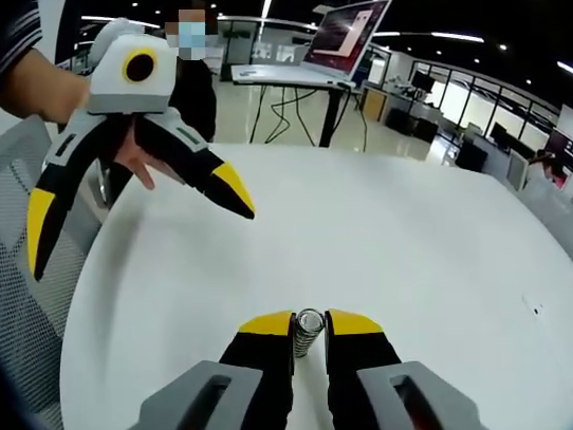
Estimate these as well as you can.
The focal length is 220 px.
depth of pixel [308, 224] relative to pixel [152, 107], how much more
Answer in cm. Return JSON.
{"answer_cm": 12.5}
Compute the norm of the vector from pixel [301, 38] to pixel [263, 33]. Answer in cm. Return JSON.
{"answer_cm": 93.4}
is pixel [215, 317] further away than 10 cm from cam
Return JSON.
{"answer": true}
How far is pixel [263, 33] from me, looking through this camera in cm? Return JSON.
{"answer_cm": 407.1}
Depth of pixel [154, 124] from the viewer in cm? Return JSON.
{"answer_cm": 14.4}
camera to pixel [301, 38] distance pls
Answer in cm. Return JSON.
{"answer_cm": 416.7}
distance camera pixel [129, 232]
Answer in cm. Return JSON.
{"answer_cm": 20.9}
